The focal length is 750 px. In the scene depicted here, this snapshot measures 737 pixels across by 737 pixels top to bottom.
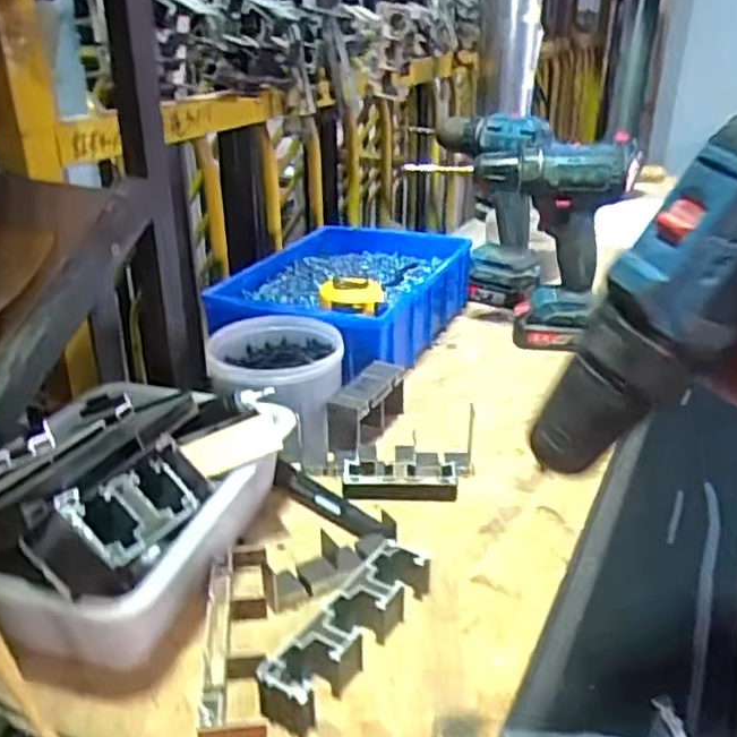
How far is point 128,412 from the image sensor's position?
1.874 feet

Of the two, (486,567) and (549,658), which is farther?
(486,567)

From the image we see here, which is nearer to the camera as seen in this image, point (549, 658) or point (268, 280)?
point (549, 658)

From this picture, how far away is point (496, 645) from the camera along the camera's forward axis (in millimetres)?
457

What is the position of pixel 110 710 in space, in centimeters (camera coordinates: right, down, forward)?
(-14.3, 19.0, 41.6)

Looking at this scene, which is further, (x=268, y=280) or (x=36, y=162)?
(x=268, y=280)

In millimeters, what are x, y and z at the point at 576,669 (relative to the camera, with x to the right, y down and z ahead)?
(121, 176, 435)

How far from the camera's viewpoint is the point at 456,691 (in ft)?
1.394

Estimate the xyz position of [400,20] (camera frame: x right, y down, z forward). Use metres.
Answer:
(0.056, -0.608, 1.333)

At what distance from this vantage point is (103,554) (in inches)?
15.58

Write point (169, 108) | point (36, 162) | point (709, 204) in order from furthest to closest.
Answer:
point (169, 108), point (36, 162), point (709, 204)

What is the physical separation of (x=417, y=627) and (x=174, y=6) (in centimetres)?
63.4

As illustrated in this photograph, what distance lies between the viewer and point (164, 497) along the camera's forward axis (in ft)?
1.527

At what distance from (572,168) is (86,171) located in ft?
1.618

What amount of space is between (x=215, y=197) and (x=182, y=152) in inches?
4.91

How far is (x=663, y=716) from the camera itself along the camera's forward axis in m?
0.377

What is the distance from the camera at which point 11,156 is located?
727 millimetres

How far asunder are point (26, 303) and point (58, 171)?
0.242 meters

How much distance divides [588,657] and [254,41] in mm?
796

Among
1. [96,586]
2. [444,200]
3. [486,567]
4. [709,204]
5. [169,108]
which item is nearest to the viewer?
[709,204]

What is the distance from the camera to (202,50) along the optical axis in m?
0.842

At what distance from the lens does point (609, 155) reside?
76.4 cm

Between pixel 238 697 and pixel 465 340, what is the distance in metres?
0.540
